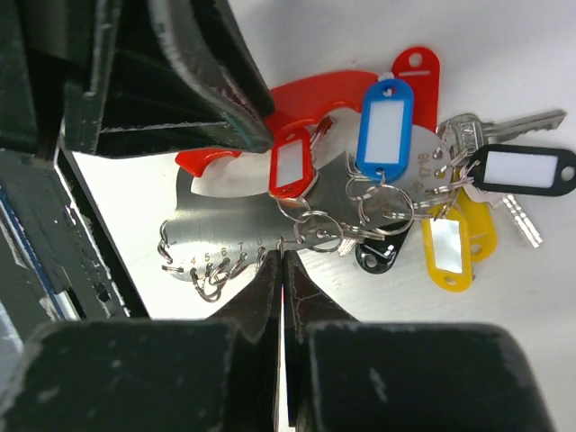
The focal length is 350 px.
What depth would a depth sensor at the camera report for point x=409, y=143?
142 millimeters.
How distant is point x=526, y=46 from point x=287, y=160?
116 millimeters.
Point x=568, y=158 or point x=400, y=281, which one's closer?
Point x=568, y=158.
